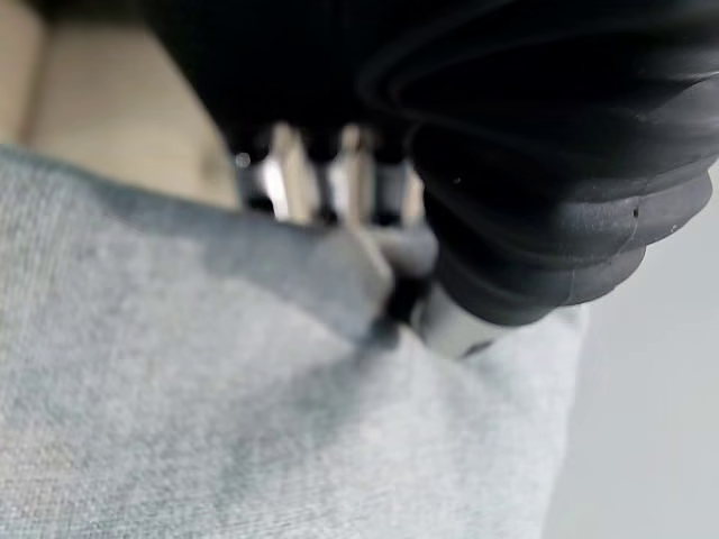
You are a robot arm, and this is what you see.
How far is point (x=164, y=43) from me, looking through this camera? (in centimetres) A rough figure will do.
8 cm.
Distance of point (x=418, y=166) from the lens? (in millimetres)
Point (x=418, y=166) sits about 67 mm away.
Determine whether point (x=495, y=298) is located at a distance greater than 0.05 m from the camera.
Yes
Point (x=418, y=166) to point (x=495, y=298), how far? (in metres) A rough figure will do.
Around 0.03 m.
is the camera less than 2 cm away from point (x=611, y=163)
No
